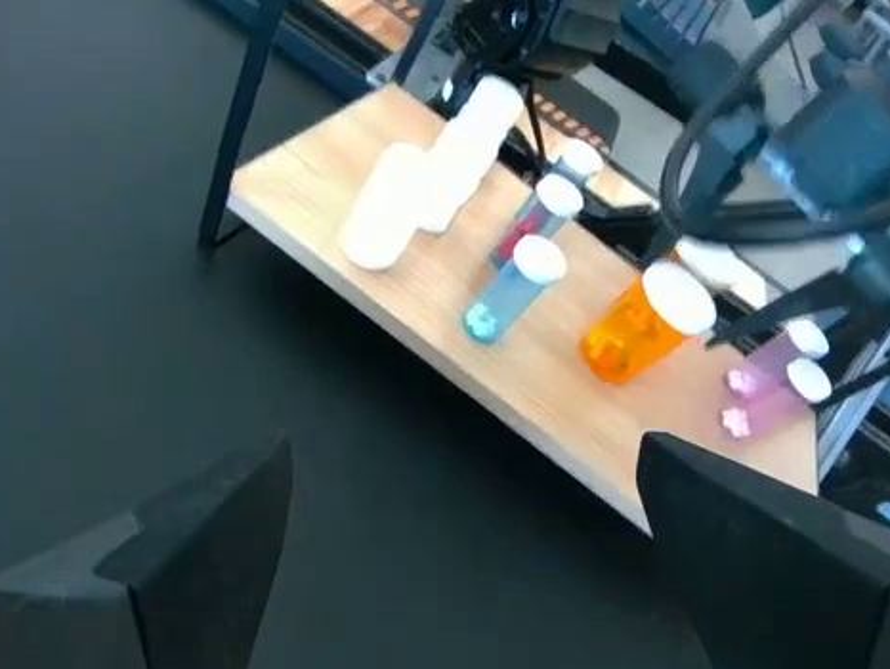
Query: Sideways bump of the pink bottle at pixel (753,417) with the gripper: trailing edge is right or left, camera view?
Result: left
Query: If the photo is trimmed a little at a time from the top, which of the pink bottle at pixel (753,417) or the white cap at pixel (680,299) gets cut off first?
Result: the white cap
